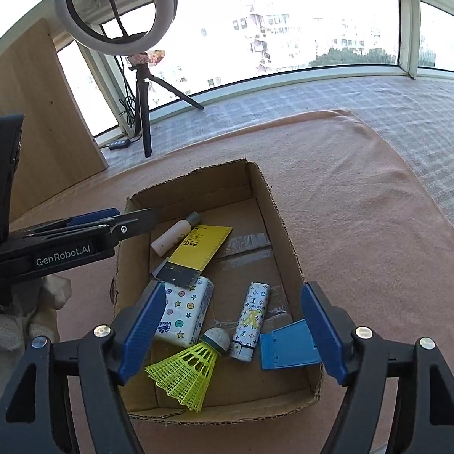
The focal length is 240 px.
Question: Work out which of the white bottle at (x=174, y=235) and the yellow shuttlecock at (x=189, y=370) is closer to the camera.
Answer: yellow shuttlecock

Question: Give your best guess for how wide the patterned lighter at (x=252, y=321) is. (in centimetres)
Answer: 2.3

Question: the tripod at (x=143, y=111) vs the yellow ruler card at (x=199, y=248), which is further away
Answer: tripod

